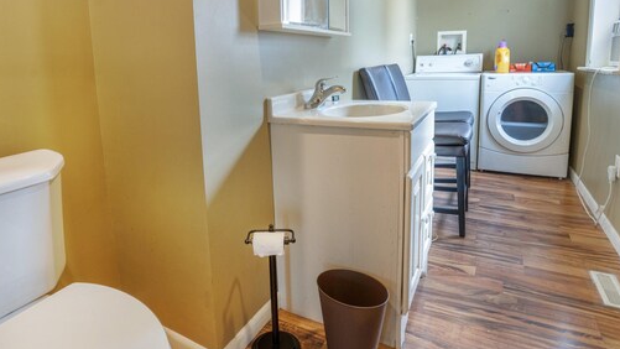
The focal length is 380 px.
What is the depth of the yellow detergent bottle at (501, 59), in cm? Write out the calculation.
Endpoints: (502, 40), (502, 73)
Physical span ≈ 30.3 cm
Span in the image = 73 − 40 = 33 px
Depth = focal length × physical span ÷ span in the image = 380 × 30.3 ÷ 33 = 348.9 cm
